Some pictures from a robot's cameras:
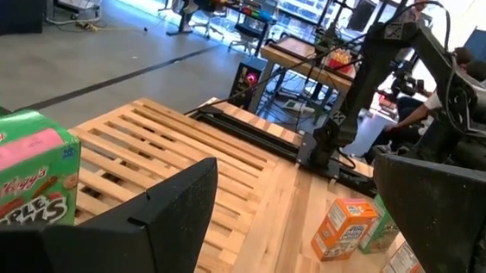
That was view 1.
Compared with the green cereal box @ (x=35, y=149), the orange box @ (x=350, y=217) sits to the right in the photo.
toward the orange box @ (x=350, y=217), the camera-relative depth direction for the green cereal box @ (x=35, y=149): farther
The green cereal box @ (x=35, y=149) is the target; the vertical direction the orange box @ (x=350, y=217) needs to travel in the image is up.
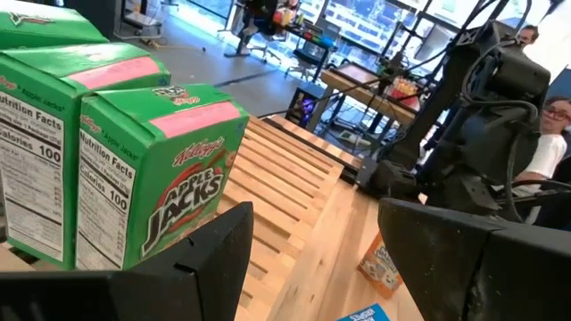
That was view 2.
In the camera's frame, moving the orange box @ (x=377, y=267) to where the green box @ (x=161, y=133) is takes 8 inches to the left, 8 inches up and 15 inches back.
